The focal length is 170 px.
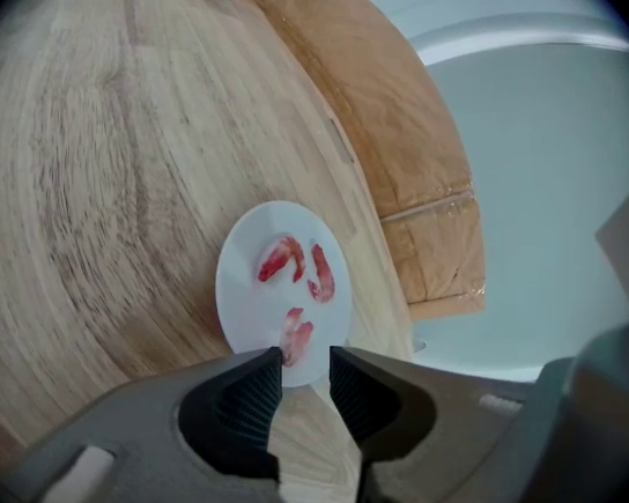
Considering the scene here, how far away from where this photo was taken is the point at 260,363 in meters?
0.076

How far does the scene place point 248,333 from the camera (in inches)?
3.90

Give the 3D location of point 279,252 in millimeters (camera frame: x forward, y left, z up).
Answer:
(138, 28, -1)

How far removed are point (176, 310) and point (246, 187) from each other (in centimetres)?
10.4

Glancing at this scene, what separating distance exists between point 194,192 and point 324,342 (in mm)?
159

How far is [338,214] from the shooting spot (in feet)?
0.829

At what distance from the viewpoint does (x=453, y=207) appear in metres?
0.391

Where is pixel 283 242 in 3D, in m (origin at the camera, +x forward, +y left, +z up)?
(0.144, 0.025, 0.008)

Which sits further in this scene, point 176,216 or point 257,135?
point 257,135

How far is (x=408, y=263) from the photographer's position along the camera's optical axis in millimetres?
508

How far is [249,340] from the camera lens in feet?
0.321

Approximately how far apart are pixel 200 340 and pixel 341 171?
32.4 centimetres

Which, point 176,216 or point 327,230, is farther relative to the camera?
point 327,230

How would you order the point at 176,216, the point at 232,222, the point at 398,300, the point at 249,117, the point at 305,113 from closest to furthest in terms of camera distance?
the point at 176,216
the point at 232,222
the point at 249,117
the point at 305,113
the point at 398,300

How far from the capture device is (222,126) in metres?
0.126

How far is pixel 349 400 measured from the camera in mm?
73

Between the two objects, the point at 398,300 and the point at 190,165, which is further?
the point at 398,300

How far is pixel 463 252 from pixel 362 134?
434 millimetres

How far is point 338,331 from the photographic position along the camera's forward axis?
0.543 ft

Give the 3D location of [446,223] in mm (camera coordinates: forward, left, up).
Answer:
(415, -363, 81)

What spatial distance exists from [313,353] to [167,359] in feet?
0.356

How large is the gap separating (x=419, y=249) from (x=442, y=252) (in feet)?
0.232

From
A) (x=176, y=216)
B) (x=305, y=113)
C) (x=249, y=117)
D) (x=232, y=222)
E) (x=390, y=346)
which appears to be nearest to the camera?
(x=176, y=216)
